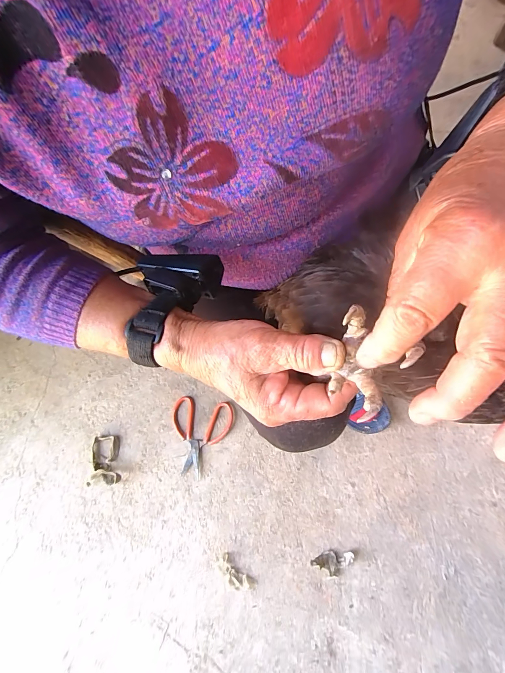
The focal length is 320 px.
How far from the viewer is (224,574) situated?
0.605 metres

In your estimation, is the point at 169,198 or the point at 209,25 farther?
the point at 169,198

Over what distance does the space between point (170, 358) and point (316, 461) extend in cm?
54.8

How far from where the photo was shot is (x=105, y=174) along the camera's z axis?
0.184 metres

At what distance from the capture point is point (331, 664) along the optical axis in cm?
56.1

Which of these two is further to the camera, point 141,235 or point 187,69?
point 141,235

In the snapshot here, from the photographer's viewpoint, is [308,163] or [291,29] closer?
[291,29]

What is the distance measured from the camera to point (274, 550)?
62.4 centimetres

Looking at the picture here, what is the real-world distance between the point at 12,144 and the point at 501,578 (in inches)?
35.70

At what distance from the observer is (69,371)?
78.3cm

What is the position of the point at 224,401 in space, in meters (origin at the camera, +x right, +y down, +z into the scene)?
(-0.064, 0.148, 0.726)

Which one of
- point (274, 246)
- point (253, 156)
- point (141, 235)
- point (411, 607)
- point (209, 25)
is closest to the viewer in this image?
point (209, 25)

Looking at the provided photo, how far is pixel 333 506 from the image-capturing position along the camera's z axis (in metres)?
0.648

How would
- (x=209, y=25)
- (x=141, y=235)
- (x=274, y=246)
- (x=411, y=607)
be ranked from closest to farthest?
(x=209, y=25) < (x=141, y=235) < (x=274, y=246) < (x=411, y=607)

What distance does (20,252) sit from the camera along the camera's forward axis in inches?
9.23

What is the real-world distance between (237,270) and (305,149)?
0.142 metres

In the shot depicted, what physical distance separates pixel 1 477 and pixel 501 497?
1.055 metres

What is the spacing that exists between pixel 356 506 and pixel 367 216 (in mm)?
583

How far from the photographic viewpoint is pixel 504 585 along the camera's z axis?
0.583 meters

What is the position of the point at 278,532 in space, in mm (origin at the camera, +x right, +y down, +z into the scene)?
(52, 393, 634)

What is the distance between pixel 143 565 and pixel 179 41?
78.8cm

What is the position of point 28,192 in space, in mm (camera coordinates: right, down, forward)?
(-131, -85, 186)

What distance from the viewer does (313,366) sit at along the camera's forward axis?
195 millimetres
